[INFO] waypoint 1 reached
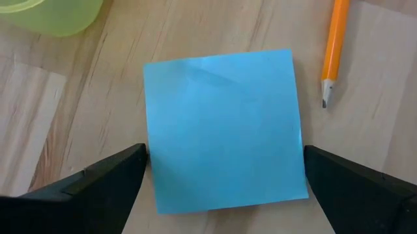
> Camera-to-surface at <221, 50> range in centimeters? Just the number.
11.6
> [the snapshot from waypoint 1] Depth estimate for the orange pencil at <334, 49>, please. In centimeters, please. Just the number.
11.3
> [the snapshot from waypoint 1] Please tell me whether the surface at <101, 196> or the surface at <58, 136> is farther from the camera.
surface at <58, 136>
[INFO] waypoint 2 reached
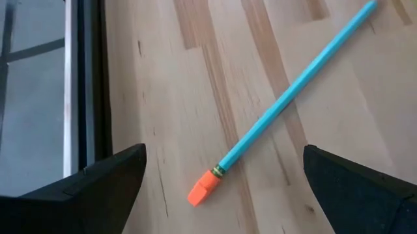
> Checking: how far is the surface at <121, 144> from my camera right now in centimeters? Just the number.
16.2
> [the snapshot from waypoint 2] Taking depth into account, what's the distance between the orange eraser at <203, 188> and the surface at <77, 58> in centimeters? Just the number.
14.7
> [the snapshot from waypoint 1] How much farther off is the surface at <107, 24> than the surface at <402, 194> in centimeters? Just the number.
5.5
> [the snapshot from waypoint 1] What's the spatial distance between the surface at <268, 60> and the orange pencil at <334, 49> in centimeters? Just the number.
3.9
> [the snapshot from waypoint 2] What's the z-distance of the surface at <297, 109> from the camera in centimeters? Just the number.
14.3
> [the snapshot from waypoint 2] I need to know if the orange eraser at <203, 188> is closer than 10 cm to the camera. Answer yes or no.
No.
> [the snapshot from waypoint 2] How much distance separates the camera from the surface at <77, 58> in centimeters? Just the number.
17.3
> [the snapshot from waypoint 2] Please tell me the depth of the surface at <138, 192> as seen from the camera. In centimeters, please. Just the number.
15.1
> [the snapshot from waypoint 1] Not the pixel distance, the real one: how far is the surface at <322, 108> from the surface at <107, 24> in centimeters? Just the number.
12.7
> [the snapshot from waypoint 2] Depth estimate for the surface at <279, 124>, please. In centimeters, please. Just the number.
14.3
